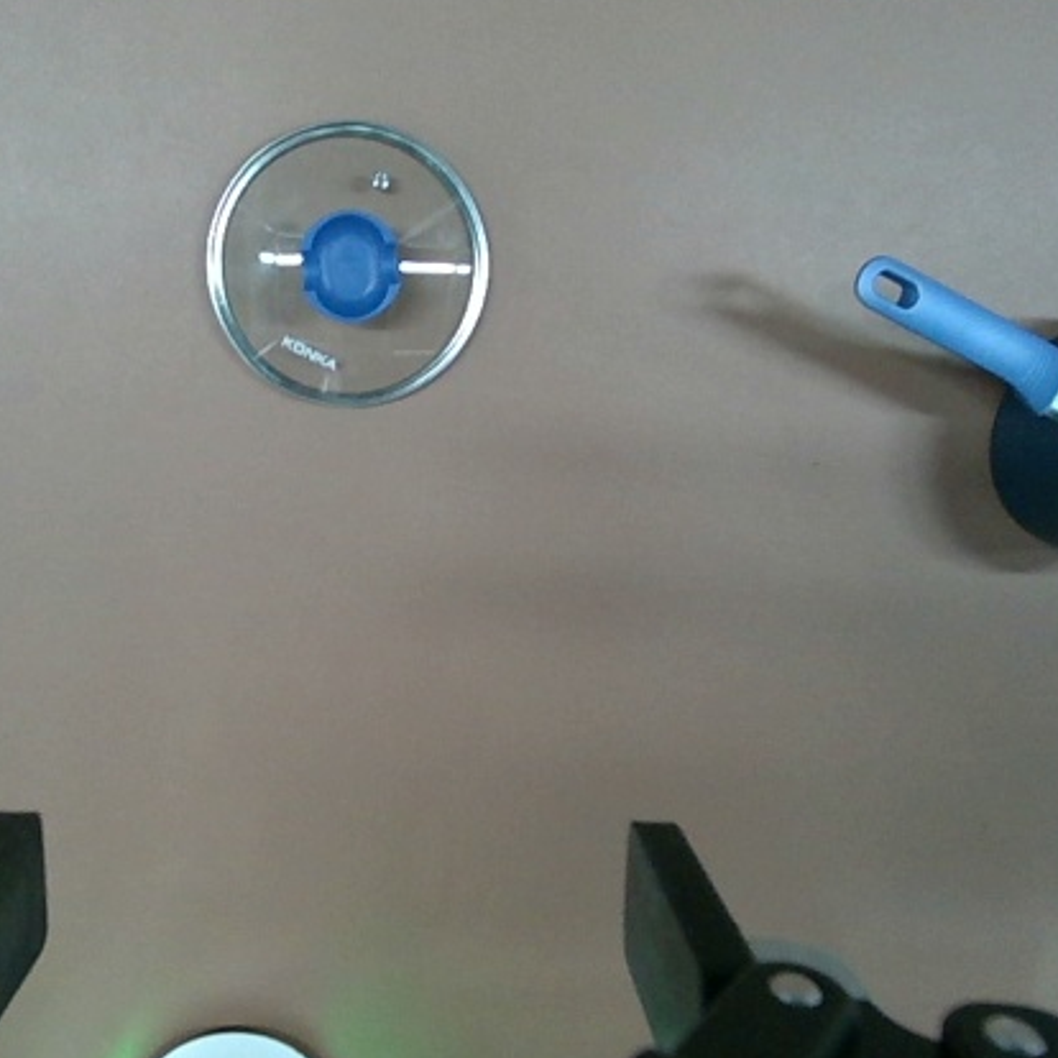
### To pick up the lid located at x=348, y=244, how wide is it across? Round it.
17cm

